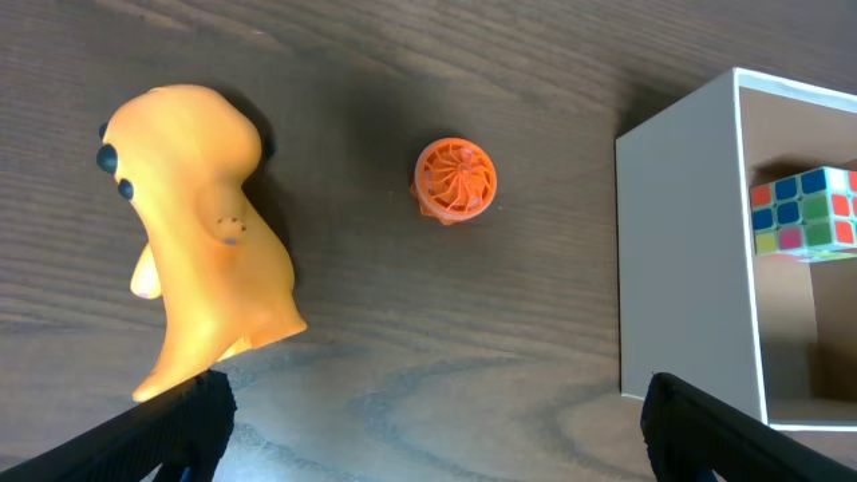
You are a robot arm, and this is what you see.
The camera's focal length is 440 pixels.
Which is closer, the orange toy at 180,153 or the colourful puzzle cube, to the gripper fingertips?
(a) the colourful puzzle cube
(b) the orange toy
(b) the orange toy
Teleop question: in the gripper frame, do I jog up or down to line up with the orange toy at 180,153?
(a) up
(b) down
(a) up
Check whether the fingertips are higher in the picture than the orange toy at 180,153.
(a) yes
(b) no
(b) no
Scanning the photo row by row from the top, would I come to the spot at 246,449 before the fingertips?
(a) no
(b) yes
(a) no
